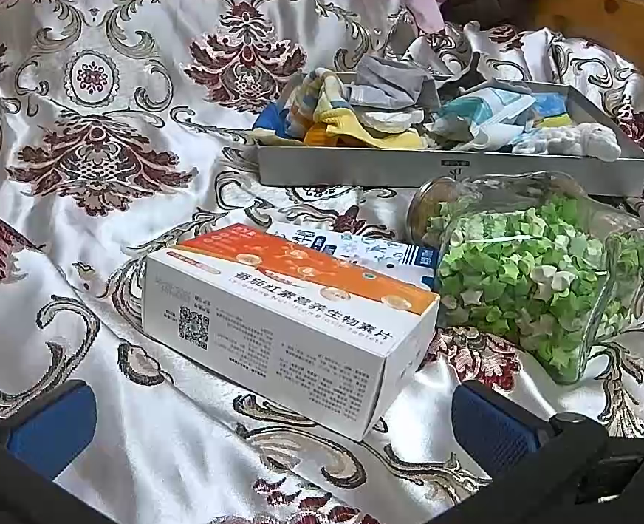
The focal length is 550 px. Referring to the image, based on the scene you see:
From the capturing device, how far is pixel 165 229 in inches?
14.65

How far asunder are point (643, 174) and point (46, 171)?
1.648ft

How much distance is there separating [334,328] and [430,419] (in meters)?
0.07

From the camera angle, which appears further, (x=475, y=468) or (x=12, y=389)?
(x=475, y=468)

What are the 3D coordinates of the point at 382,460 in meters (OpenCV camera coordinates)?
(0.026, 0.082, 0.219)

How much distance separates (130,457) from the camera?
6.73 inches

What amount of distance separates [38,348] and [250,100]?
497 mm

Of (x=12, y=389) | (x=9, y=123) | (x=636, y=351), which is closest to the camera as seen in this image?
(x=12, y=389)

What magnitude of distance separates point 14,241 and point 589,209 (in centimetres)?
33.8

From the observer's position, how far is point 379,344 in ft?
0.70

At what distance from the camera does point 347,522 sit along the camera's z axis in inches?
6.69

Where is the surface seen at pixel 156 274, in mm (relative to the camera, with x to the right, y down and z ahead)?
(-77, 6, 251)

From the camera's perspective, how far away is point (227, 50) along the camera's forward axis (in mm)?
642

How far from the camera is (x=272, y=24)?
669 mm

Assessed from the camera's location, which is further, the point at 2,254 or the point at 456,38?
the point at 456,38

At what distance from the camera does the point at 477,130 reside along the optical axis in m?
0.43

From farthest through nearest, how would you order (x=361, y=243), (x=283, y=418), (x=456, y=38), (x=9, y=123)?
(x=456, y=38) > (x=9, y=123) > (x=361, y=243) > (x=283, y=418)

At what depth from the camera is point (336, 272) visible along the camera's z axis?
27.1 centimetres

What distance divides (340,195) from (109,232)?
17.6 centimetres

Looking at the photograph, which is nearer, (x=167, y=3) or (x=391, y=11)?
(x=167, y=3)

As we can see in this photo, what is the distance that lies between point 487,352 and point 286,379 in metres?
0.12

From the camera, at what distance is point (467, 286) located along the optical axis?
302 mm

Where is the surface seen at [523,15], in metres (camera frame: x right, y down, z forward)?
(0.347, -0.411, 0.824)
